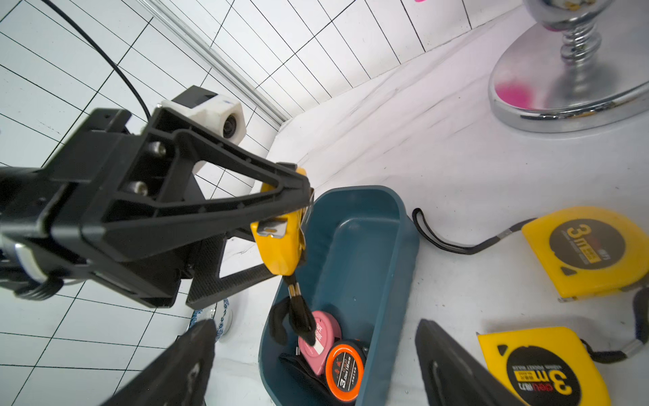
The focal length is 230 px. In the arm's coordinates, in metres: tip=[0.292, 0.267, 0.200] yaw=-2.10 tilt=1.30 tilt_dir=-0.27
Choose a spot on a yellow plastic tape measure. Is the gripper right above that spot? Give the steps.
Yellow plastic tape measure: at (539, 361)
Where the gripper would land: (462, 380)
Error right in the image ≈ 0.058 m
Error up in the image ≈ 0.004 m
Image right, in the arm's axes = (cos(yaw), sin(yaw)) = (cos(-2.10), sin(-2.10)) = (-0.505, -0.863)
Image up, in the arm's axes = (-sin(yaw), cos(yaw)) = (0.863, -0.505)
Move = error right · image right + error up · image up = 0.058 · (-0.505, -0.863) + 0.004 · (0.863, -0.505) = (-0.026, -0.052) m
New position = tip + move = (0.292, 0.267) + (-0.026, -0.052) = (0.266, 0.215) m
Distance to move = √((-0.026)² + (-0.052)²) = 0.058 m
Lined up (within 0.02 m)? 0.058 ≥ 0.02, so no
